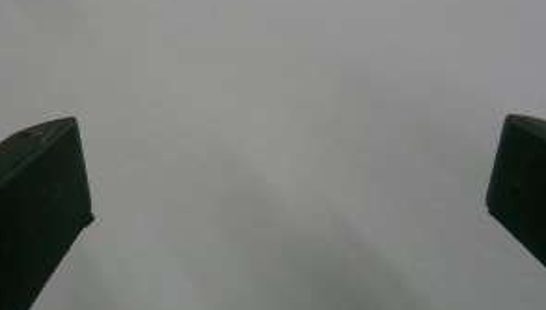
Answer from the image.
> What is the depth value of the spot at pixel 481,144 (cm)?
Around 16.4 centimetres.
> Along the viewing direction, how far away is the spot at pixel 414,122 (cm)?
Depth: 17.1 centimetres.
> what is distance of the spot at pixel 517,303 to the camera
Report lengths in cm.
Roughly 13.2 centimetres from the viewpoint.
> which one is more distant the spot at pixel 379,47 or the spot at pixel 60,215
the spot at pixel 379,47
